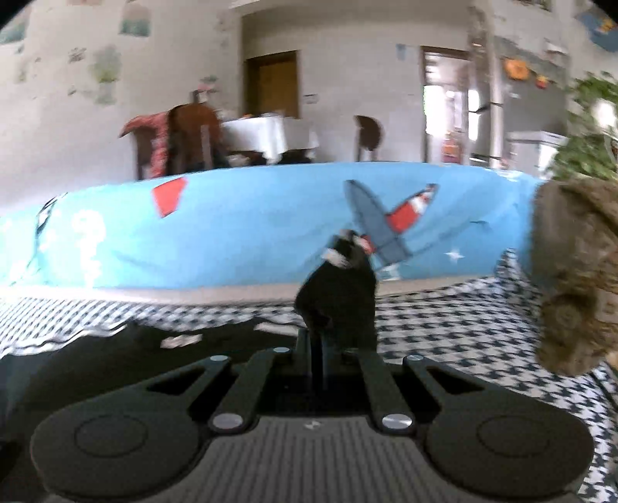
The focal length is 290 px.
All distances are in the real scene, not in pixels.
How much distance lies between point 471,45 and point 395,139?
1934 millimetres

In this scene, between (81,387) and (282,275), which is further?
(282,275)

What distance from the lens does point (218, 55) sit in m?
2.304

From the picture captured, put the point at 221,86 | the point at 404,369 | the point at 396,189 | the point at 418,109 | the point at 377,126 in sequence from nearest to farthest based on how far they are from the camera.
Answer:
the point at 404,369 → the point at 396,189 → the point at 377,126 → the point at 221,86 → the point at 418,109

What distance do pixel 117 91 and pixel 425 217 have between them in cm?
211.9

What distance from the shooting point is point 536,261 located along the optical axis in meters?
0.298

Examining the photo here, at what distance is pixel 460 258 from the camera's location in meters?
0.380

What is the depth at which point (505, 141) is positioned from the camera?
1.368 meters

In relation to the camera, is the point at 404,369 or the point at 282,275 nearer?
the point at 404,369

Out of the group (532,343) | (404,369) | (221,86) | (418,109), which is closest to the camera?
(404,369)

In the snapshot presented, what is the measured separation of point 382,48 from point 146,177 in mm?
3316

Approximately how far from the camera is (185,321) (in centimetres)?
33.4

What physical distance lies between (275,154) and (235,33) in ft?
7.456

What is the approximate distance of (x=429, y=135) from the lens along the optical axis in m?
3.338

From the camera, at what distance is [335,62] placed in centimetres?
315.8

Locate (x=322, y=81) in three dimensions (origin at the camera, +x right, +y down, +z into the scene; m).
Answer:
(0.153, -2.562, 3.333)

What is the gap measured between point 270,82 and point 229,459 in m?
4.559

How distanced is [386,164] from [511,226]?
216 mm

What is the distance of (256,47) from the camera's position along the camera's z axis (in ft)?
10.641

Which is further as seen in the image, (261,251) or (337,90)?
(337,90)

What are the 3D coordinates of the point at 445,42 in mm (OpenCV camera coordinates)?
(1773, -2975, 2596)

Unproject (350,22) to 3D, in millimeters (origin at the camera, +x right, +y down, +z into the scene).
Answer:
(531, -3342, 2817)

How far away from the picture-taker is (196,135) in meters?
1.307
